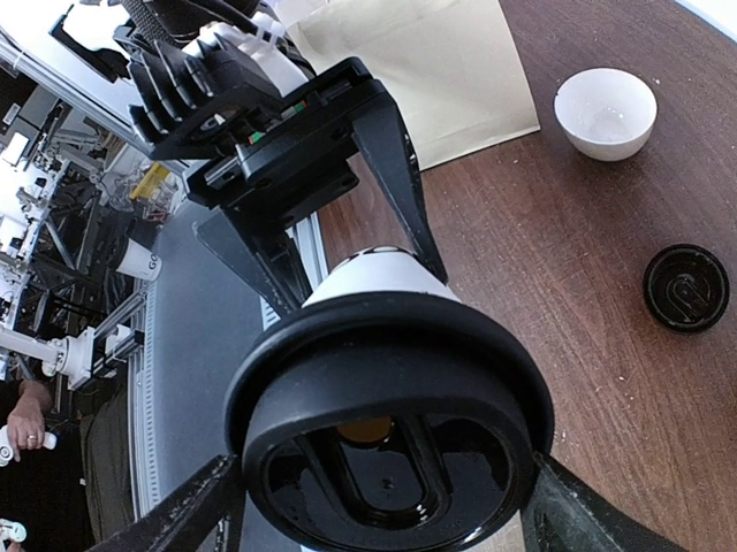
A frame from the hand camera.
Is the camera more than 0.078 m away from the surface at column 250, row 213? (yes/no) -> Yes.
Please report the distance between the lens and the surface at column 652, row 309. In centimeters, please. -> 29.3 cm.
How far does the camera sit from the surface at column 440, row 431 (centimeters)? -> 8.1 cm.
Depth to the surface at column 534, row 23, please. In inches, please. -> 20.4 in.
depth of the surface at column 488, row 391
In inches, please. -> 3.0 in.
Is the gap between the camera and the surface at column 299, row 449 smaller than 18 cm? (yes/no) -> Yes.
